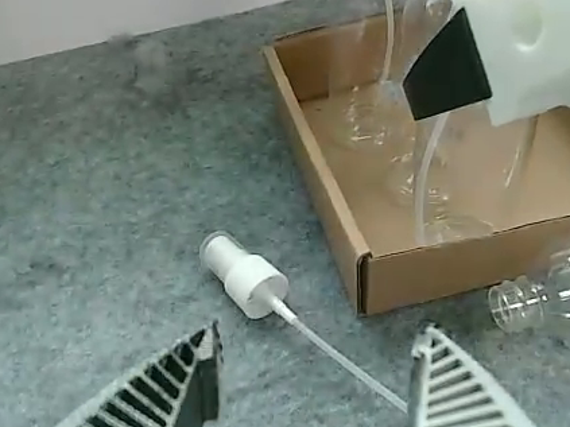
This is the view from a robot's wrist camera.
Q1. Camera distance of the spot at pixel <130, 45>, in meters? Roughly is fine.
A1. 0.42 meters

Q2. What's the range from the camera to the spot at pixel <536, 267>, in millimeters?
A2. 252 millimeters

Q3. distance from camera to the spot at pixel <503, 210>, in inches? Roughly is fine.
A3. 11 inches

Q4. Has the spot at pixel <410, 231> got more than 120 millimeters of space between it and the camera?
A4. Yes

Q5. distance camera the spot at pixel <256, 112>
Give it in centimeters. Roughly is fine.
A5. 35 centimeters

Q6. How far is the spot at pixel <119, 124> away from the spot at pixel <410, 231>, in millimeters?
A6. 183 millimeters

